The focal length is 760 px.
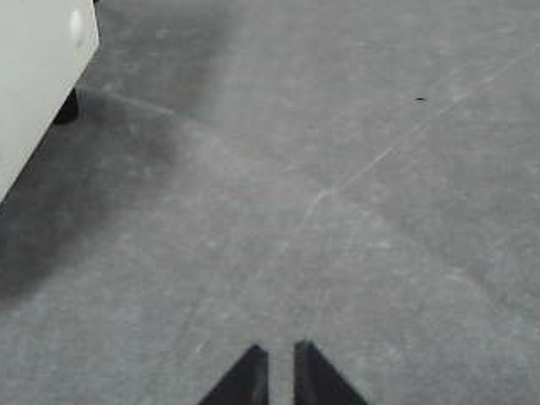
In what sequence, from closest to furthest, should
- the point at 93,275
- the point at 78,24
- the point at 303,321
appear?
the point at 303,321 < the point at 93,275 < the point at 78,24

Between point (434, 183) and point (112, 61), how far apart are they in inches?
9.00

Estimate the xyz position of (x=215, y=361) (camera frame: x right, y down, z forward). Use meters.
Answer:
(-0.020, 0.058, 0.277)

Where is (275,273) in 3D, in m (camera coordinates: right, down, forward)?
(0.002, 0.030, 0.317)

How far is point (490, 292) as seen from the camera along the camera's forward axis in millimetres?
306

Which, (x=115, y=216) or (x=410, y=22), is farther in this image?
(x=410, y=22)

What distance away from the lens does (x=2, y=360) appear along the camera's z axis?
27.9 cm

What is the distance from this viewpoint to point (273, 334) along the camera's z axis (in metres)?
0.288

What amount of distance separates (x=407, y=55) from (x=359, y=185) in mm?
156

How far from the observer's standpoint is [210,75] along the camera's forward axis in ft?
1.534

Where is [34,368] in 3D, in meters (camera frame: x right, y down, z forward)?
(-0.084, 0.059, 0.276)

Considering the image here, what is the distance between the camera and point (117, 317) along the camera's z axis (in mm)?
297

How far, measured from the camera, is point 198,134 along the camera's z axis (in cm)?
40.9

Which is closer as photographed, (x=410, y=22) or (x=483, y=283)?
(x=483, y=283)

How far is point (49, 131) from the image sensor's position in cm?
41.4

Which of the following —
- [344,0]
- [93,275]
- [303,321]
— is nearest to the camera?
[303,321]

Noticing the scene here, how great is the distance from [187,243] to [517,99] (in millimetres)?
221

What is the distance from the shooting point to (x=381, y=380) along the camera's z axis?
269 mm

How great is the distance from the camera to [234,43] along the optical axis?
509 mm

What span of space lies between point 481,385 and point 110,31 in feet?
1.200

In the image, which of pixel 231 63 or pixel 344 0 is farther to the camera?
pixel 344 0

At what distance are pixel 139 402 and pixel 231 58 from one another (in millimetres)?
277

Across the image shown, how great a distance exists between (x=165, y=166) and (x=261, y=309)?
4.51 inches
